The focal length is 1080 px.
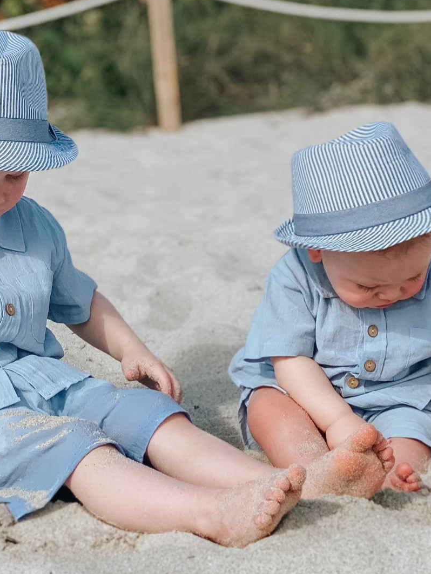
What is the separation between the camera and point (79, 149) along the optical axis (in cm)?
566

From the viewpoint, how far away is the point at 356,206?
2065 mm

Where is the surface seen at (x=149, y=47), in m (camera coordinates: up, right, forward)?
(1.45, -0.40, 6.45)

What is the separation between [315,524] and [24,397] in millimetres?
615

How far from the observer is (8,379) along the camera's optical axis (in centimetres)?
205

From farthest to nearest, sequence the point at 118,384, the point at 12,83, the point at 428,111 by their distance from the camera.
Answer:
the point at 428,111 > the point at 118,384 > the point at 12,83

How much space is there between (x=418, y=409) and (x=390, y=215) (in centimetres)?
45

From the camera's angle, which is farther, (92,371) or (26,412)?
(92,371)

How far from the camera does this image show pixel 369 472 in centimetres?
186

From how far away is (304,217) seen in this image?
2.13 metres

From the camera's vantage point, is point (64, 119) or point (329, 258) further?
point (64, 119)

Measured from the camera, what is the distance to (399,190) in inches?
81.8

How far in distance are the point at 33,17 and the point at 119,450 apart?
4.39 meters

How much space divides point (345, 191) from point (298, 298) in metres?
0.27

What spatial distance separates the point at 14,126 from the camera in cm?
198

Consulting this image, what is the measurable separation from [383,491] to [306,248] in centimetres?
50

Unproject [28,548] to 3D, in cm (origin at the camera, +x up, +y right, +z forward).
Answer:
(-45, -32, 186)

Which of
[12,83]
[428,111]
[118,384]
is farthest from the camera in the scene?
[428,111]

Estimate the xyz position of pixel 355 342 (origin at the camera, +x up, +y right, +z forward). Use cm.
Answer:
(-11, 29, 223)

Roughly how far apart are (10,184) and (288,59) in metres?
5.50

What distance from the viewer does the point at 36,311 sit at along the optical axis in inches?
84.7

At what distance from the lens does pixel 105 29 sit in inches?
277
